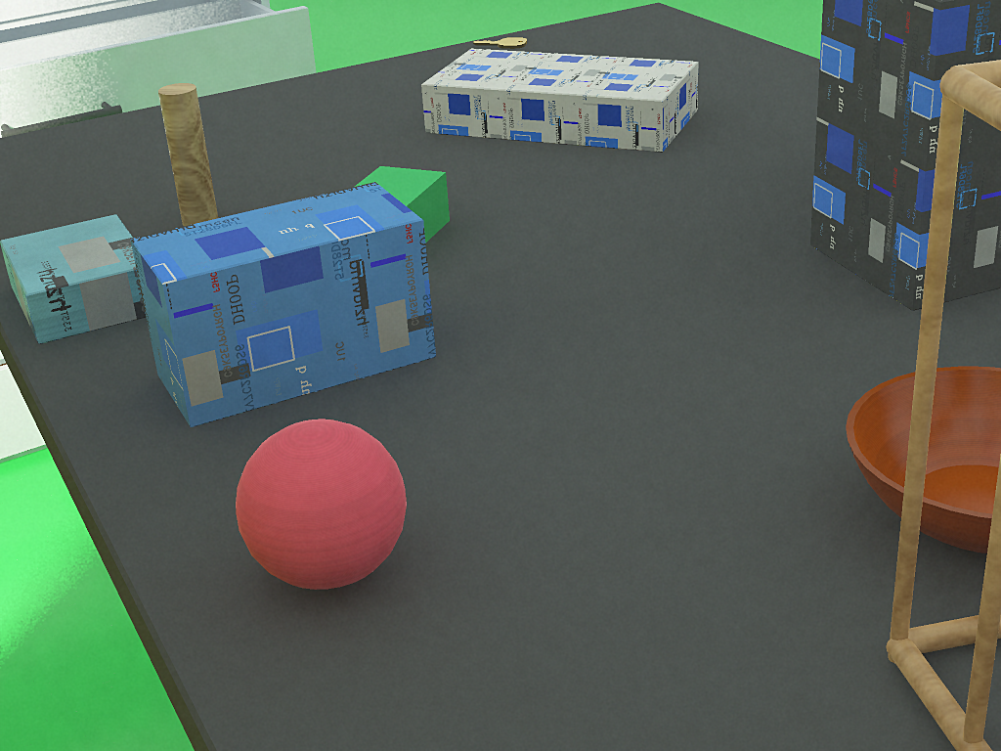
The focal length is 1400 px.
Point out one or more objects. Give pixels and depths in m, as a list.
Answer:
- key (505, 43): 1.213 m

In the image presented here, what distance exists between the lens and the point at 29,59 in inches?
70.08

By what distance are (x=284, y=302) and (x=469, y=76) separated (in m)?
0.402

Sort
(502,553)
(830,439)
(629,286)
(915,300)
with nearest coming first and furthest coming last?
1. (502,553)
2. (830,439)
3. (915,300)
4. (629,286)

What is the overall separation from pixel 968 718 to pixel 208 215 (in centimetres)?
59.9

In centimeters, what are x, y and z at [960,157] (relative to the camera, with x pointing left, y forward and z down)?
(-23.1, 70.5, -10.9)

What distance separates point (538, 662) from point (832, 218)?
37.8 cm

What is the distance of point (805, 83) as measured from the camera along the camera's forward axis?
1.078 meters

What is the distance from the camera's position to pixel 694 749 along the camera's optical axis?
0.471 metres

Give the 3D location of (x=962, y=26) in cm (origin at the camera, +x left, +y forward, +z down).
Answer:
(-22.1, 67.0, -16.7)

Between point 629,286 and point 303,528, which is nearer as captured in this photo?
point 303,528

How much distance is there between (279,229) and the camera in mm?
686

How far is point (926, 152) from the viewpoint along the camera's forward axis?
2.282ft

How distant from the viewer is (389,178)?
0.864m

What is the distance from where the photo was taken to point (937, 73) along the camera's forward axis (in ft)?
2.219

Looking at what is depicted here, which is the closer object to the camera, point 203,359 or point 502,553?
point 502,553

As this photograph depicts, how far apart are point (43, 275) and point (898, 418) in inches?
18.15

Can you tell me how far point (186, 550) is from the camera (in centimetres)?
58.9
